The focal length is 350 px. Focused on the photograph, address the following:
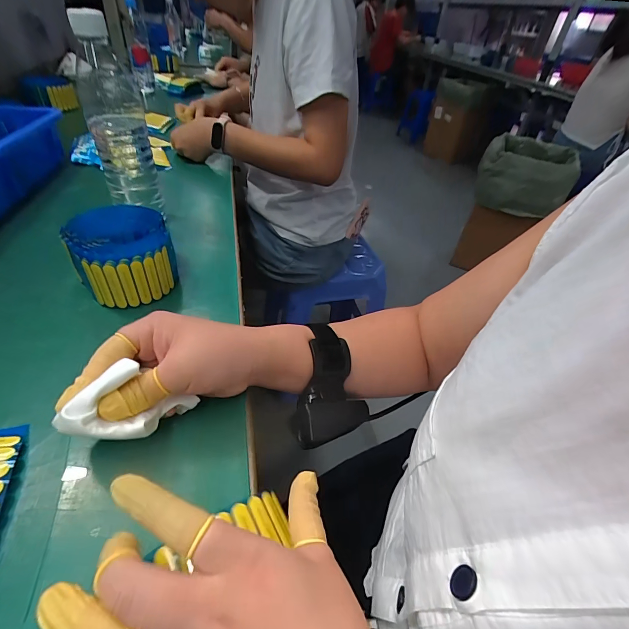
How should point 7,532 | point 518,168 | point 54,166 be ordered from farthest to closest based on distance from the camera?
point 518,168 → point 54,166 → point 7,532

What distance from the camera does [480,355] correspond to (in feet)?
0.68

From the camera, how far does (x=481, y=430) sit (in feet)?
0.61

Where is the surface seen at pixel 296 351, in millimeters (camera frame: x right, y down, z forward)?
(-15, 30, 281)

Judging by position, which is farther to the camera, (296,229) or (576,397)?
(296,229)

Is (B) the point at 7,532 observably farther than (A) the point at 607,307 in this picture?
Yes

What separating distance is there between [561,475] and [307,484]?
13.9 cm

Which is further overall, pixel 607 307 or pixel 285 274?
pixel 285 274

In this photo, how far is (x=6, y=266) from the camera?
39.3 cm

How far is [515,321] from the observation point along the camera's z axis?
0.638 feet

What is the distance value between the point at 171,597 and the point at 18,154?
1.971ft

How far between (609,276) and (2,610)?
34.7cm

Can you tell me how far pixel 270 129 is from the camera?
742mm

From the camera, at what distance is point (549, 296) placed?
0.18 meters

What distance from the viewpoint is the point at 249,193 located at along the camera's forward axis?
0.78 meters

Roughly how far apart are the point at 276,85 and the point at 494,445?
2.072 feet

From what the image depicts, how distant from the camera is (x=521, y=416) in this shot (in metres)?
0.17

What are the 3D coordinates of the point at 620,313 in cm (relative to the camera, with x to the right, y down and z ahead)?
(13.3, 0.0, 15.0)

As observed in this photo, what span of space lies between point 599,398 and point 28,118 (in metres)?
0.81

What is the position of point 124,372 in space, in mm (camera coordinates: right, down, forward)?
(-120, 36, 217)

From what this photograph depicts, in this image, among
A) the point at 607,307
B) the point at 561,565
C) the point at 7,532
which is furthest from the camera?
the point at 7,532

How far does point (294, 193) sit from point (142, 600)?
2.250ft

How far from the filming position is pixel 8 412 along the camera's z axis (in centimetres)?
25.9
